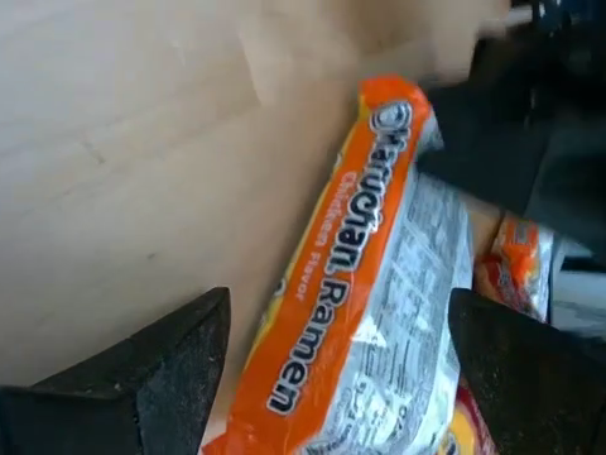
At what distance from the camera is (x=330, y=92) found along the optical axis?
13.1 cm

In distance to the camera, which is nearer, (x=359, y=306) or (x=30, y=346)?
(x=30, y=346)

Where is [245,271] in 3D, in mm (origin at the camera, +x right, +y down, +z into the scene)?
(-15, 12, 110)

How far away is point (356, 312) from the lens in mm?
115

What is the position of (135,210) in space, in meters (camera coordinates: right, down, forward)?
(-0.034, -0.003, 0.083)

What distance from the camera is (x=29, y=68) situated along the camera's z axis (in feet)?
0.216

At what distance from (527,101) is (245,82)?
0.408 ft

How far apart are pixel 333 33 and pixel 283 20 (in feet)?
0.079

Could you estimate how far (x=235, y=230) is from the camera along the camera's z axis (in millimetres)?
105

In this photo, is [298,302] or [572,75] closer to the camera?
[298,302]

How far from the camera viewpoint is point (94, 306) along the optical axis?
3.08 inches

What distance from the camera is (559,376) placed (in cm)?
6.6

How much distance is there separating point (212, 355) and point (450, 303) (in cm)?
6.1

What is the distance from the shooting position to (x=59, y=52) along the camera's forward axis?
69 millimetres

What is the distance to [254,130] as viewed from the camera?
106mm

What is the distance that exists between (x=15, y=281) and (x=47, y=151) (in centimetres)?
2.3

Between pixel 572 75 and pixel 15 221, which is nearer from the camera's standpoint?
pixel 15 221
